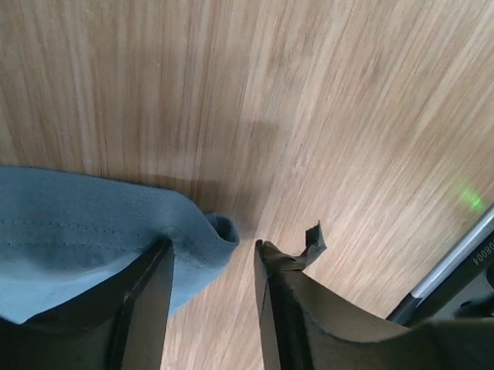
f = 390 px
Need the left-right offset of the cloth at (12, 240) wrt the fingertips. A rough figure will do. 62 mm left
